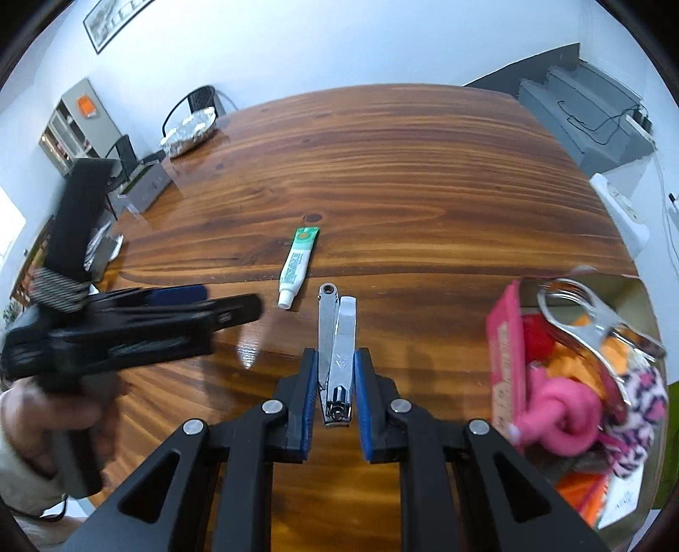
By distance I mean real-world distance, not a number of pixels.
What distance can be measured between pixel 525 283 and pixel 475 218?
0.125 metres

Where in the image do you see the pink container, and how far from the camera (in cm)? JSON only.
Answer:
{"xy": [504, 360], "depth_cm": 14.2}

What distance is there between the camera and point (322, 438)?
0.173 metres

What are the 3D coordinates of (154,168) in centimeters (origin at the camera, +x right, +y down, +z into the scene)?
(-38.4, -26.0, 41.6)

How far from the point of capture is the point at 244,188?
1.171 feet

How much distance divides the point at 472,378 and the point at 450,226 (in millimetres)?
153

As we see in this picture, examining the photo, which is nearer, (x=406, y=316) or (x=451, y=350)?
(x=451, y=350)

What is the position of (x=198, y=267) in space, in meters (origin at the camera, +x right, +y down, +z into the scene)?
(-0.168, -0.027, 0.292)

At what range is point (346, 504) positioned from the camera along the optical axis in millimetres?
143

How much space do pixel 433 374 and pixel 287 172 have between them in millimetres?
325

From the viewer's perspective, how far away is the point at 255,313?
6.80 inches

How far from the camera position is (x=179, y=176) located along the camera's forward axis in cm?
46.1

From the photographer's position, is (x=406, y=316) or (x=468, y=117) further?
(x=468, y=117)

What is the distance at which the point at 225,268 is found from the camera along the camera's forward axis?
0.919 feet

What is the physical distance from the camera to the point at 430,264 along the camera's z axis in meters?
0.228

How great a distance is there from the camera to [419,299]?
21.4 centimetres

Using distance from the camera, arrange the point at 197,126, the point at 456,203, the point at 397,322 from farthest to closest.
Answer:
the point at 197,126, the point at 456,203, the point at 397,322

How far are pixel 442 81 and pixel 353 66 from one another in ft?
1.962

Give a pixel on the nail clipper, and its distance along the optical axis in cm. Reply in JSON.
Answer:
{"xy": [337, 357], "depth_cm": 12.0}
